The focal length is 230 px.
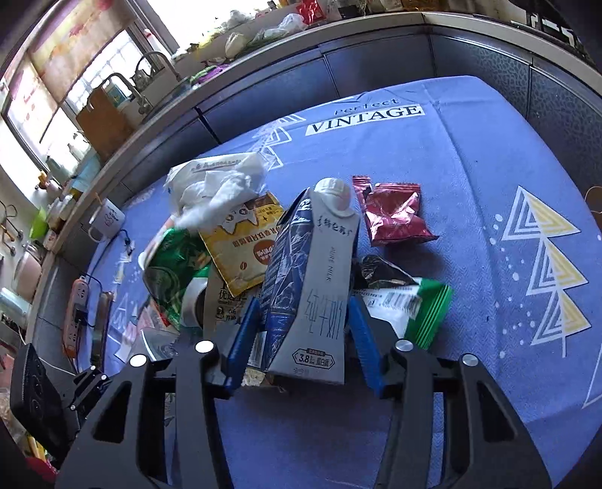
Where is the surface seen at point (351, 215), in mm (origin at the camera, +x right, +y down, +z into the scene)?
(29, -19, 139)

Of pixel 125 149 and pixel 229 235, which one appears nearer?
pixel 229 235

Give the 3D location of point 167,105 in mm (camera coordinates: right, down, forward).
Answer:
(-428, -445, 538)

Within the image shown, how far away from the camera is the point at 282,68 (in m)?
0.486

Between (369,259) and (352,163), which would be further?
(352,163)

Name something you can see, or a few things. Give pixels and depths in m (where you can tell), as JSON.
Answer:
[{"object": "wooden board", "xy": [103, 120]}, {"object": "blue printed cloth", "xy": [470, 158], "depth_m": 0.174}, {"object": "sink tap", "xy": [167, 61]}, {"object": "white mug", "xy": [107, 218], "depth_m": 0.447}, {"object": "milk carton", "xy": [312, 285], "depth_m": 0.112}, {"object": "orange power strip", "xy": [76, 312]}]

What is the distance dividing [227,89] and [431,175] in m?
0.577

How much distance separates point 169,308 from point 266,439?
0.439 ft

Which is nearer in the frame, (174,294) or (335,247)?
(335,247)

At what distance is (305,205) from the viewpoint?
0.132m

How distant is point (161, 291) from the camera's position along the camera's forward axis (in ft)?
0.561

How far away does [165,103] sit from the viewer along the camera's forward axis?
1.825ft

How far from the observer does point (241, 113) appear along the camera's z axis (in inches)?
22.16

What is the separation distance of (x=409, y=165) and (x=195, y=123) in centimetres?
60.3

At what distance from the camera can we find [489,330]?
108 millimetres

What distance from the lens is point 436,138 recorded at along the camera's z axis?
8.01 inches

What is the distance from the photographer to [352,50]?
0.465m

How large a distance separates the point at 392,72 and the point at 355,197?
0.623 metres
